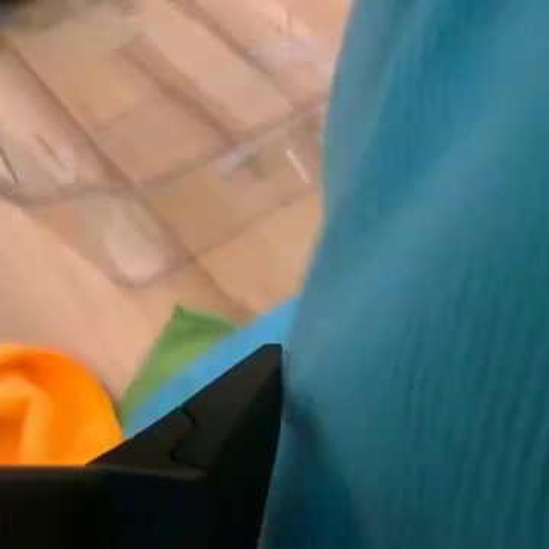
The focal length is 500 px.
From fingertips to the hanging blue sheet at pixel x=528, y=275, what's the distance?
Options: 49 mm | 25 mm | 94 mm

49 mm

